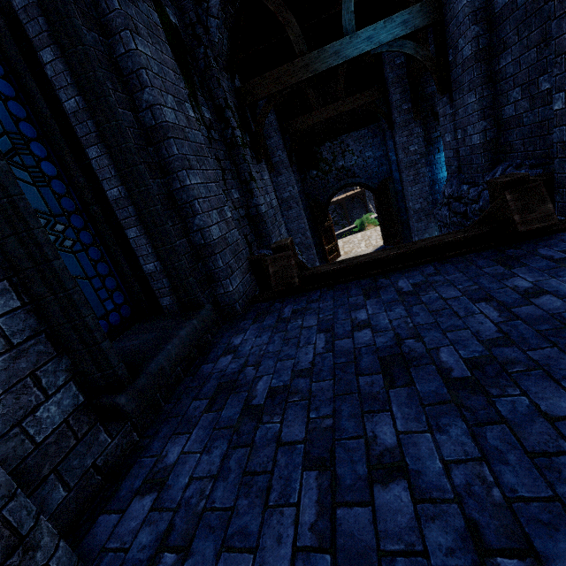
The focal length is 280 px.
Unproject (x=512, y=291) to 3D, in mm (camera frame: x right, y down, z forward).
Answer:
(2118, 78, 2611)

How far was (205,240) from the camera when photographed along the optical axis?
3.79 m

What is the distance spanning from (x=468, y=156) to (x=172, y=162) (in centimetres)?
585

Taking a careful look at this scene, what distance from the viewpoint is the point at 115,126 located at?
2592 mm

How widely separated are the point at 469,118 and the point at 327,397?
6.19m

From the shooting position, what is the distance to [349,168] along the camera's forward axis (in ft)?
47.8

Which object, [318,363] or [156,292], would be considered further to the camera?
[156,292]

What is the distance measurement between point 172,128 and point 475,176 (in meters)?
5.79

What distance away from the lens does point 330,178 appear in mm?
14898

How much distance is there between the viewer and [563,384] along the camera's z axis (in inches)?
63.7

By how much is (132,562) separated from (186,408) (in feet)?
3.67

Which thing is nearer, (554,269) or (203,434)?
(203,434)

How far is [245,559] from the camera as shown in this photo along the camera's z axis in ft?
4.31

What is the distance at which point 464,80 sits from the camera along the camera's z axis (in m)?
5.29

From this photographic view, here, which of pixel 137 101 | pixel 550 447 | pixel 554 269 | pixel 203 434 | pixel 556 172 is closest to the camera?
pixel 550 447

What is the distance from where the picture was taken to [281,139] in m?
11.9

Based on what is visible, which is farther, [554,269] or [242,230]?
[242,230]

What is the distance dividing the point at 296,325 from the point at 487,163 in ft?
16.8

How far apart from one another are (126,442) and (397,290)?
3.05 meters

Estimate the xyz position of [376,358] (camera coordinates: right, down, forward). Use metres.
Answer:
(0.77, 0.62, 2.34)

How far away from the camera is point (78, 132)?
261 centimetres

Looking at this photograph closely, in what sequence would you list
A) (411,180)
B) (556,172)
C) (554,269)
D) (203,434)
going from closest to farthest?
(203,434) < (554,269) < (556,172) < (411,180)

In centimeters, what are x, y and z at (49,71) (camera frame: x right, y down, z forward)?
(-203, -184, 246)
